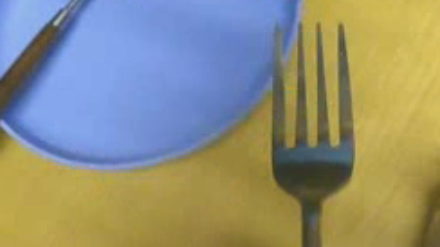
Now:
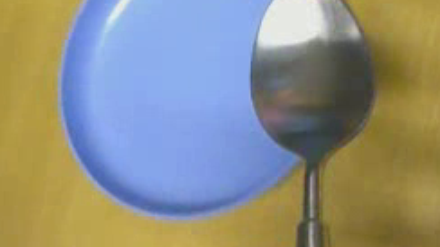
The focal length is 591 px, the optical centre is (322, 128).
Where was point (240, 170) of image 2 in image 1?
[152, 131]
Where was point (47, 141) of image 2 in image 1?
out of view
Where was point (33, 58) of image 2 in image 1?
out of view
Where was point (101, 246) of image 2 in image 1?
out of view
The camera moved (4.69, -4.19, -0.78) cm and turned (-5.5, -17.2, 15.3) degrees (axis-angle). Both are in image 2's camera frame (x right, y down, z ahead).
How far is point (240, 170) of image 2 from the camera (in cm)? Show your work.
In image 1: (152, 131)
Lens distortion: too large to triangulate
Depth by eye ~ 34.0 cm
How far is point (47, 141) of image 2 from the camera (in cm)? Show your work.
In image 1: out of view, so can't triangulate
Depth by eye ~ 40.5 cm
